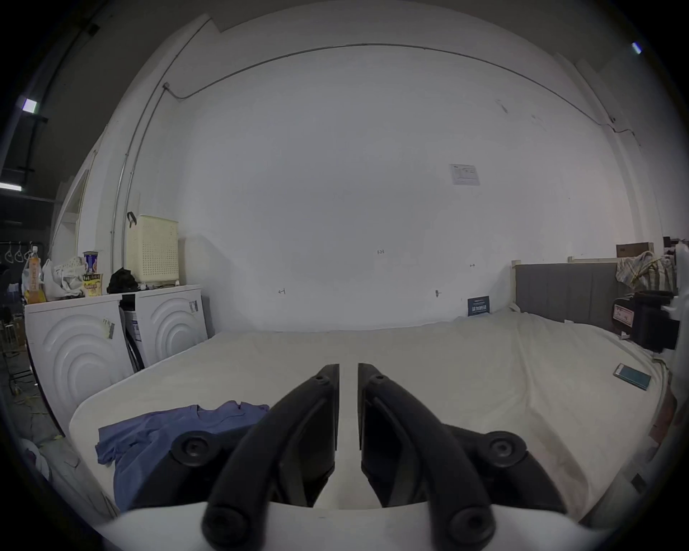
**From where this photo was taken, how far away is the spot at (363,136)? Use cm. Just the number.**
122.2

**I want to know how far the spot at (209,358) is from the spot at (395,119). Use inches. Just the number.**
73.7

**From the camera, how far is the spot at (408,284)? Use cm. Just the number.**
122.1

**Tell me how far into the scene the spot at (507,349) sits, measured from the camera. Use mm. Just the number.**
591

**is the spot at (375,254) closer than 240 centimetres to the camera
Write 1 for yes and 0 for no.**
1

